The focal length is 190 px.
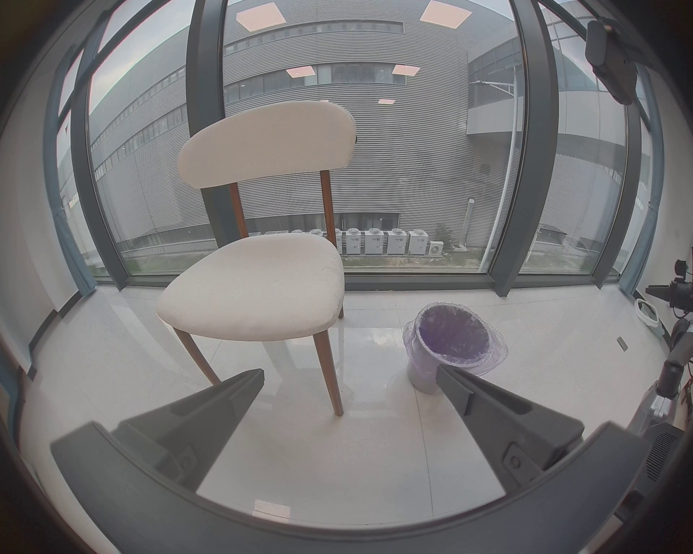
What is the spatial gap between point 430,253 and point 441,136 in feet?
1.856

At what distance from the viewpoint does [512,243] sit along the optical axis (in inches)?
30.05

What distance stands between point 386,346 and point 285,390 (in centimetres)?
39.7

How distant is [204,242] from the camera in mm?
919

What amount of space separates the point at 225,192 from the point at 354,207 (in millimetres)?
578

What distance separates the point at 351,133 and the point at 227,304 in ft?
1.321

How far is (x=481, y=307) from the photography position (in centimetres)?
82.7

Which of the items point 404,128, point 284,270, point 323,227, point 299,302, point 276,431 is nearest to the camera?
point 299,302

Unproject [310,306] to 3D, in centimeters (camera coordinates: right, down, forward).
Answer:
(-5.2, 4.2, 26.6)

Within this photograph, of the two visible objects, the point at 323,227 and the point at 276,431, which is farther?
the point at 323,227

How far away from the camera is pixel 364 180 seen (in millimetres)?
752

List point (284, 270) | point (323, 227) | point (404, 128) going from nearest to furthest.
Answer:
point (284, 270), point (404, 128), point (323, 227)

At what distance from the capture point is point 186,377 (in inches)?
21.11

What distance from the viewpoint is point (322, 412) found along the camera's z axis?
49.3cm

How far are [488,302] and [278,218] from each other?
117.0 cm

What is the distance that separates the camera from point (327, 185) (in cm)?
49.0

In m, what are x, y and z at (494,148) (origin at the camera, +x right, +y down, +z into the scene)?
(0.669, -0.588, 0.601)

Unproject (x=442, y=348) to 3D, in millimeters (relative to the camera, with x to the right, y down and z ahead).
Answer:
(327, 243, 576)

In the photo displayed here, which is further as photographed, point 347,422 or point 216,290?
point 347,422

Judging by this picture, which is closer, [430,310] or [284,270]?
[284,270]

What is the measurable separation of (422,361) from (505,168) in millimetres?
952

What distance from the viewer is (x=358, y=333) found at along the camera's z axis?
2.438 ft

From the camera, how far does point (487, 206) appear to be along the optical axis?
764 mm
